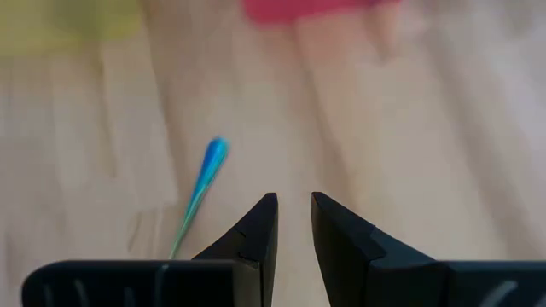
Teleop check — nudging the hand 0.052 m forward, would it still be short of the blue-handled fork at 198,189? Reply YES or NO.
YES

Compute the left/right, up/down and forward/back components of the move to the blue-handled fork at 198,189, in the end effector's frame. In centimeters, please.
7.1 cm left, 5.1 cm down, 10.7 cm forward

